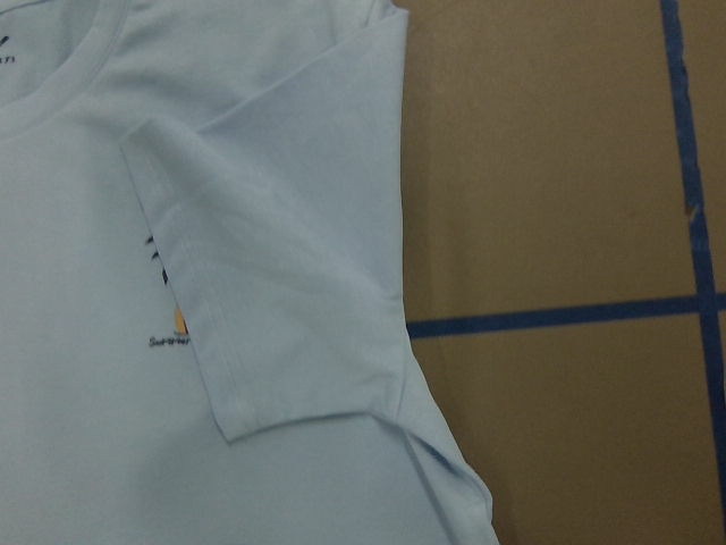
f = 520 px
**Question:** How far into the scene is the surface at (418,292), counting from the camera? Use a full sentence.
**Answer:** From the viewpoint of this photo, the surface at (418,292) is 287 mm away.

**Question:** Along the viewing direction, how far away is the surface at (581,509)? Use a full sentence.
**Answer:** From the look of it, the surface at (581,509) is 276 mm from the camera.

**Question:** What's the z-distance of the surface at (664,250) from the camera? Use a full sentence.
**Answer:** The image puts the surface at (664,250) at a depth of 282 mm.

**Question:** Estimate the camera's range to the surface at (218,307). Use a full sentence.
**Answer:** From the lens, the surface at (218,307) is about 286 mm away.

